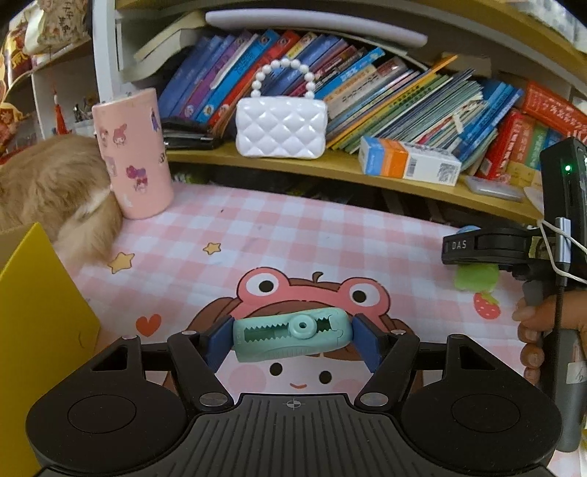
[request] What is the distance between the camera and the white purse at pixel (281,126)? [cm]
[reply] 33.7 centimeters
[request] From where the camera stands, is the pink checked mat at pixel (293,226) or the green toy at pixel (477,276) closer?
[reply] The green toy
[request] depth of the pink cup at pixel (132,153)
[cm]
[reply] 26.5 centimeters
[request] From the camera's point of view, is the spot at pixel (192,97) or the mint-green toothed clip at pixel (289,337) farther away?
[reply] The spot at pixel (192,97)
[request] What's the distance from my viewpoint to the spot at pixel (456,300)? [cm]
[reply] 24.3 centimeters
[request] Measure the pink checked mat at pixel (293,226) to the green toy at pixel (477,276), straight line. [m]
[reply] 0.211 meters
